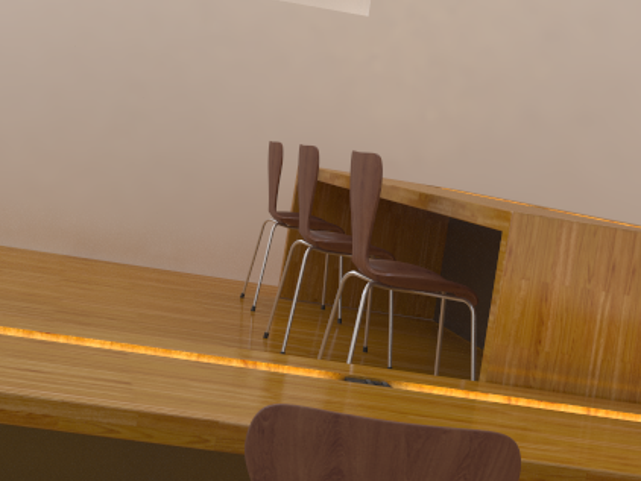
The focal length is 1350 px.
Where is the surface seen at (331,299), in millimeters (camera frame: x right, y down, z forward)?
(50, 264, 6154)

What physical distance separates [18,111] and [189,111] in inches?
31.8

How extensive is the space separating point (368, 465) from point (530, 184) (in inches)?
199

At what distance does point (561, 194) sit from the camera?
683 cm

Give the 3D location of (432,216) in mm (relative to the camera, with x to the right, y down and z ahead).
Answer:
(510, -114, 6197)

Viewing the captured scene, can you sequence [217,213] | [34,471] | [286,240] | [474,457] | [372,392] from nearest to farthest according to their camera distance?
[474,457]
[372,392]
[34,471]
[286,240]
[217,213]

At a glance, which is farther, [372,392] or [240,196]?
[240,196]

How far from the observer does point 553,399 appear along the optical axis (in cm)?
291

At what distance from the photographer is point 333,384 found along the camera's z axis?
2.64m

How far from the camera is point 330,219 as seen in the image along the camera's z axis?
6.12 meters

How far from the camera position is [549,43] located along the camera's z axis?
266 inches

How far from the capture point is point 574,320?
3041 mm

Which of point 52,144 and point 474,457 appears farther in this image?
point 52,144

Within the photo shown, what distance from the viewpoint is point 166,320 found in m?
4.80

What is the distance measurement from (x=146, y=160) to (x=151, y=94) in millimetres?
316

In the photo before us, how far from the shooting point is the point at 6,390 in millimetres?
2083

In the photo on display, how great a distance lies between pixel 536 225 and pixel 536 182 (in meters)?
3.86

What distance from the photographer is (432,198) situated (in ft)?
12.1

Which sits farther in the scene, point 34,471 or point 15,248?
point 15,248

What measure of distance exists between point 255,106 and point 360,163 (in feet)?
10.0

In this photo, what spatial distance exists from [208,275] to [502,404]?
3.95 metres

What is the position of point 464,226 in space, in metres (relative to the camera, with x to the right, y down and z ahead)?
(0.63, -0.06, 5.95)

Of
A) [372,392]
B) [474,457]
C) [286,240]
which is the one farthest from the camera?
[286,240]
